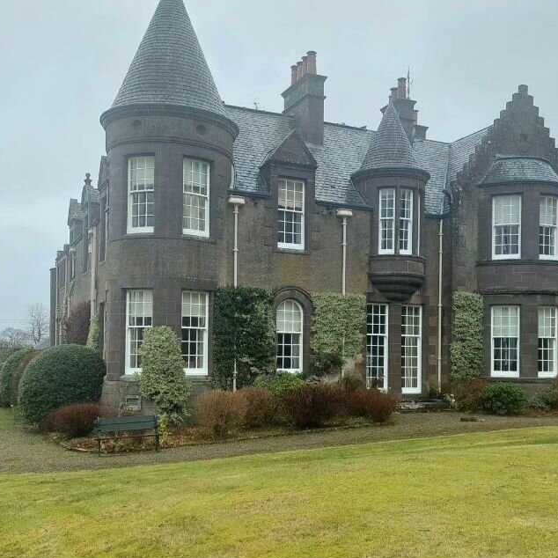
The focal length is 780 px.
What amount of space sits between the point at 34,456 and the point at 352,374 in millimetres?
10070

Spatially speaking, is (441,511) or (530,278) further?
(530,278)

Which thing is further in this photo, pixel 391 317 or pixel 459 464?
pixel 391 317

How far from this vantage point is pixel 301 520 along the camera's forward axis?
7.86 metres

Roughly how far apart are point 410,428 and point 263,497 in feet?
31.4

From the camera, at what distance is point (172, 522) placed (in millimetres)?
8322

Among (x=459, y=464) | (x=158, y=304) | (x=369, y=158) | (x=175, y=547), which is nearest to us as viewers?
(x=175, y=547)

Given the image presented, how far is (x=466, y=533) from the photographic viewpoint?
7120mm

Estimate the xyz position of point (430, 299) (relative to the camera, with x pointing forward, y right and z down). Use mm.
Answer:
(24353, 4775, 648)

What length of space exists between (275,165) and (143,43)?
4858 millimetres

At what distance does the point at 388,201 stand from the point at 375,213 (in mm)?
559

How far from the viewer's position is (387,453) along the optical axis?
13056 millimetres

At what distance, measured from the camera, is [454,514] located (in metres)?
7.75

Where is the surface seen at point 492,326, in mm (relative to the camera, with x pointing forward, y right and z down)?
(24551, 6784, 1496)

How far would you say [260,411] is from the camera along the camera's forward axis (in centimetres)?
1796

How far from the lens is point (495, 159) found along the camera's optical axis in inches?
986

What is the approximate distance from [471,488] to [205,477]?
4.14 m

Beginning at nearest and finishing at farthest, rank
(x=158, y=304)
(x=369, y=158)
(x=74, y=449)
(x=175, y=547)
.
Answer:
(x=175, y=547) → (x=74, y=449) → (x=158, y=304) → (x=369, y=158)

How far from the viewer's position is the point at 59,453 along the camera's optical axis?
609 inches

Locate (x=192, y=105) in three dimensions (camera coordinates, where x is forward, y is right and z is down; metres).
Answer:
(19.45, -2.16, -4.35)

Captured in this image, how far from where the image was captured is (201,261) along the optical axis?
2002 centimetres

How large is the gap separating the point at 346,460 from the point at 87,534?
16.1 ft
